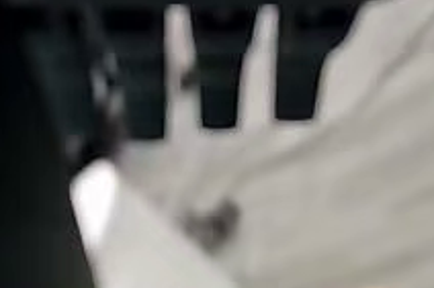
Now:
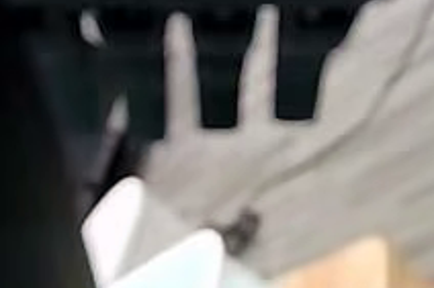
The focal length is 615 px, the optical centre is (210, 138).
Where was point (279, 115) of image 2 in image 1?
on the gripper
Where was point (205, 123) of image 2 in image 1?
on the gripper
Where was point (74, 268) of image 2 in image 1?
on the gripper
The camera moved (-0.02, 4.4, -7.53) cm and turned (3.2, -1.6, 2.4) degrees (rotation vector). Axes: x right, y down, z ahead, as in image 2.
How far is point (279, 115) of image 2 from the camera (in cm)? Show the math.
In image 1: it moves with the camera, so can't triangulate
Estimated depth: about 12.2 cm
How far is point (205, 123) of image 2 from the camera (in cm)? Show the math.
In image 1: it moves with the camera, so can't triangulate
Estimated depth: about 11.5 cm
